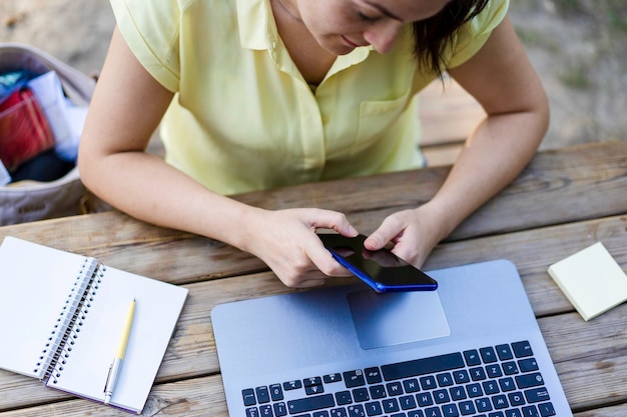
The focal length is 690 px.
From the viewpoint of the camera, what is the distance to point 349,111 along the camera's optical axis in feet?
3.61

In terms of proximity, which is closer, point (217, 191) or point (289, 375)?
point (289, 375)

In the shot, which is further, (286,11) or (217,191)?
(217,191)

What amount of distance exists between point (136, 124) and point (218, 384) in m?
0.41

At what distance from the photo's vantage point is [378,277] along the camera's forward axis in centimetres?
86

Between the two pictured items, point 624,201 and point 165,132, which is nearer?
point 624,201

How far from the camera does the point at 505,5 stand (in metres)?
1.03

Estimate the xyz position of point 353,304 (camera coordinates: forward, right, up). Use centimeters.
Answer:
(100, 6, -14)

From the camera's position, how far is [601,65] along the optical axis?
228cm

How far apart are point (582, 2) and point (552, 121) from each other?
53 cm

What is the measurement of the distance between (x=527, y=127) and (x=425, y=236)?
12.4 inches

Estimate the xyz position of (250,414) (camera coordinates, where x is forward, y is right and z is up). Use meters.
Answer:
(0.90, -0.08, -0.27)

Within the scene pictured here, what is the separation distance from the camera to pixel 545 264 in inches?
42.4

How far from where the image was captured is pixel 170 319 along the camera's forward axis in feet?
3.19

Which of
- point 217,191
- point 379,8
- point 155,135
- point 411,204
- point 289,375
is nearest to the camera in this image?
point 379,8

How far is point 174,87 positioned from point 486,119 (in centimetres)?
55

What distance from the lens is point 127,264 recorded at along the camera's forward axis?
1.02 m

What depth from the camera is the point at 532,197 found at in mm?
1151

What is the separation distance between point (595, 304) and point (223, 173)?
679mm

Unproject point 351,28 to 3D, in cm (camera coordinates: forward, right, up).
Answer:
(83, 5, 22)

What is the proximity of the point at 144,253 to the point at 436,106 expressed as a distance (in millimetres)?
1121

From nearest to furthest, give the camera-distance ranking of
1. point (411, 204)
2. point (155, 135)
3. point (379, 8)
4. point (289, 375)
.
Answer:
point (379, 8), point (289, 375), point (411, 204), point (155, 135)

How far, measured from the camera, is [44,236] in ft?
3.38
